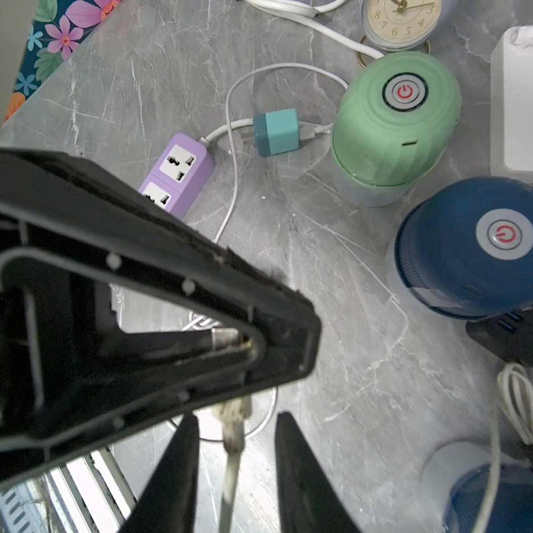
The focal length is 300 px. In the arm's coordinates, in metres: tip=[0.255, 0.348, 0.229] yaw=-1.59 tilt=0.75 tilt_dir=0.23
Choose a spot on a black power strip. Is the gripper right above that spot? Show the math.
Black power strip: pixel (526, 332)
Going straight down, the gripper lands at: (277, 372)
Gap right in the picture ≈ 0.196 m
Gap up in the picture ≈ 0.035 m
Picture right, in the arm's axes = (cos(yaw), sin(yaw)) = (cos(-1.59), sin(-1.59)) = (-0.019, -1.000)
Picture up, in the arm's axes = (-sin(yaw), cos(yaw)) = (1.000, -0.019)
Move = gap right × picture right + gap up × picture up = 0.196 × (-0.019, -1.000) + 0.035 × (1.000, -0.019) = (0.031, -0.197) m
Goal = tip + move = (0.255, 0.348) + (0.031, -0.197) = (0.286, 0.151) m
Length of the move = √(0.031² + (-0.197)²) = 0.199 m
Lined up (within 0.02 m)? 0.199 ≥ 0.02, so no
